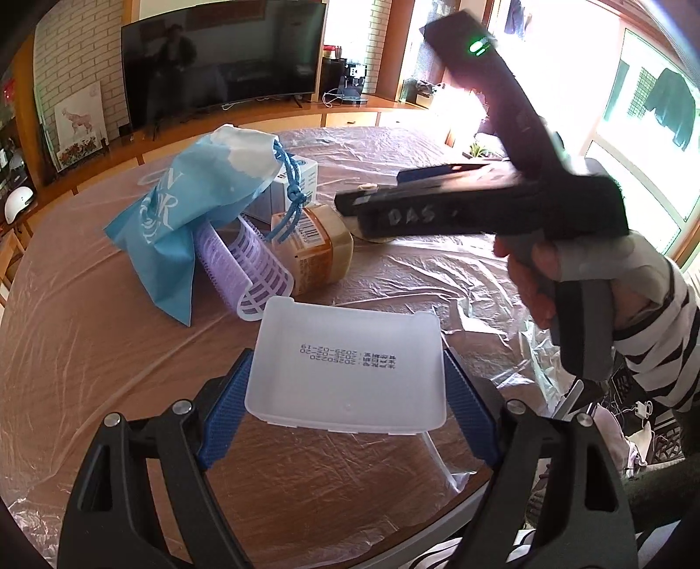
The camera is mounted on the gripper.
The estimated distance from the blue-and-white drawstring bag at (x=197, y=197) to the translucent white plastic box at (x=346, y=333) is 10.8 cm.
The estimated distance from the tan jar at (x=320, y=254) to the surface at (x=375, y=245) is 7.2 cm.
Looking through the camera, the surface at (x=258, y=307) is about 14.6 cm away.
The tan jar at (x=320, y=254) sits 14.5 cm from the camera.
The translucent white plastic box at (x=346, y=333) has a depth from the camera of 10.6 cm.
Comparing the surface at (x=315, y=79) with the blue-and-white drawstring bag at (x=197, y=197), the nearer to the camera is the blue-and-white drawstring bag at (x=197, y=197).
The surface at (x=291, y=142) appears at a camera distance of 32.4 cm.
Checking the surface at (x=497, y=222) against the surface at (x=375, y=245), the farther from the camera turns out to be the surface at (x=375, y=245).
